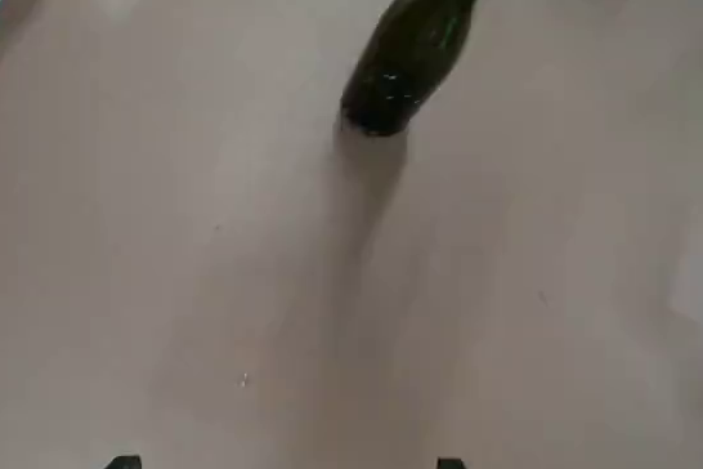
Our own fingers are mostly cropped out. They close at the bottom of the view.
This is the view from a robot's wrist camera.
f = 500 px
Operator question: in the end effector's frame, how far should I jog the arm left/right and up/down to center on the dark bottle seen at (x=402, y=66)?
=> Right: 8.1 centimeters and up: 23.3 centimeters.
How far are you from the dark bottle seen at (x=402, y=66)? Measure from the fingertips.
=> 42.6 centimeters.
